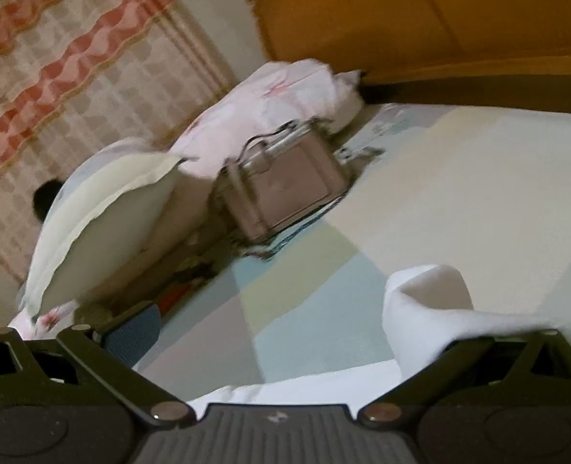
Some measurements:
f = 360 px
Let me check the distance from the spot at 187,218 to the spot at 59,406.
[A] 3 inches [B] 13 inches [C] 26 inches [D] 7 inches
[C] 26 inches
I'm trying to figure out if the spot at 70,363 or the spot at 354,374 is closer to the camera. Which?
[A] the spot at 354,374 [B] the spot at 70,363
[B] the spot at 70,363
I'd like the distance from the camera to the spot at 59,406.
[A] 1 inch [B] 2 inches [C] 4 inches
[B] 2 inches
